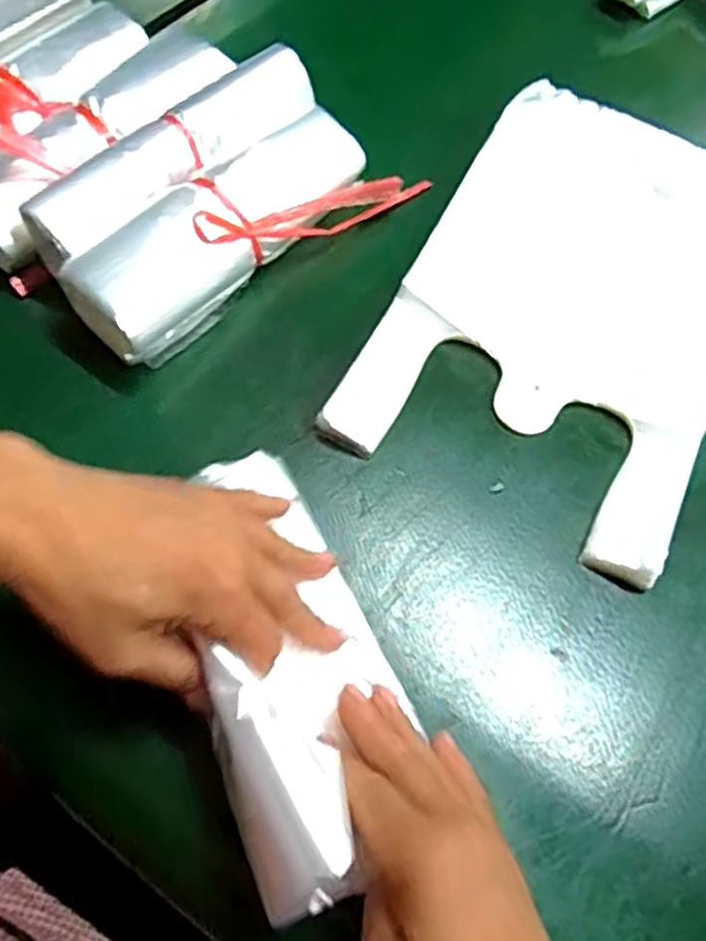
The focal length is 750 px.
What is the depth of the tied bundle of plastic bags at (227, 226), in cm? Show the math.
Edges: (69, 301), (341, 123)
True size: about 19.9 cm
Size in the image = sqrt((341 - 69)^2 + (301 - 123)^2) = 325 px
Depth = focal length * true size / size in the image = 750 * 19.9 / 325 = 45.9 cm
